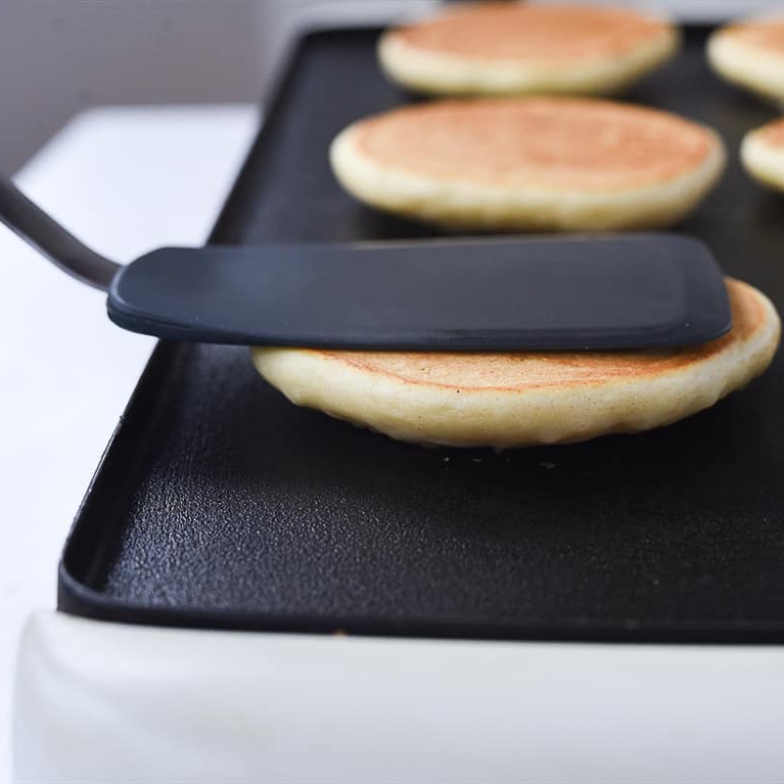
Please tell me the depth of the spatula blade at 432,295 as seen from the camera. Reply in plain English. 39.3 cm or so.
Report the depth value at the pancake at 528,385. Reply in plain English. 36.8 cm, roughly.
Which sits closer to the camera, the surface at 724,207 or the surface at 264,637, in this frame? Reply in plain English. Looks like the surface at 264,637.
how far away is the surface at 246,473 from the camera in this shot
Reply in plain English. Looks like 37.4 cm.
